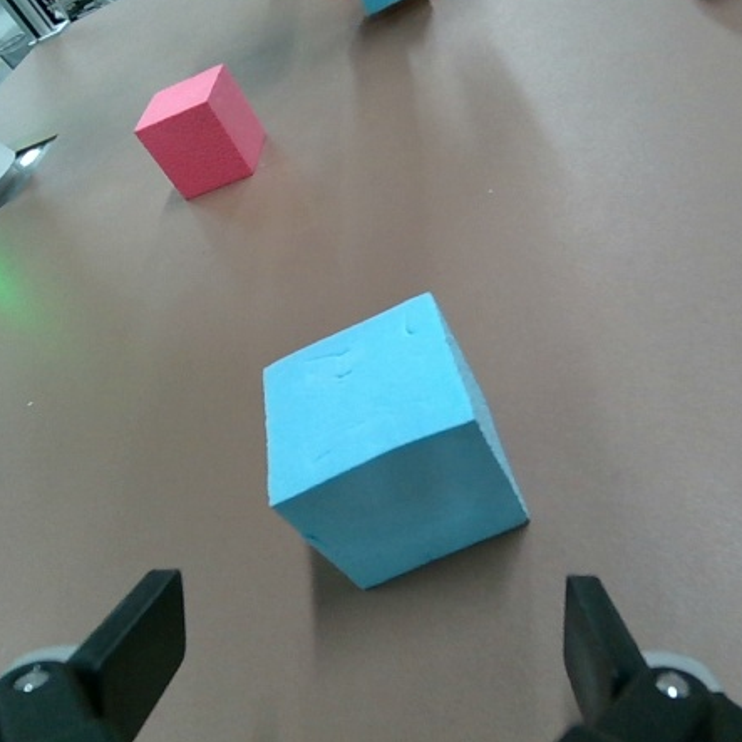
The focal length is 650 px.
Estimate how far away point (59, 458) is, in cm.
33.0
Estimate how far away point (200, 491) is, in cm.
27.8
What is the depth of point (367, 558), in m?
0.208
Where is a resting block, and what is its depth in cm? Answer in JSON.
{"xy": [391, 476], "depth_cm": 18.3}
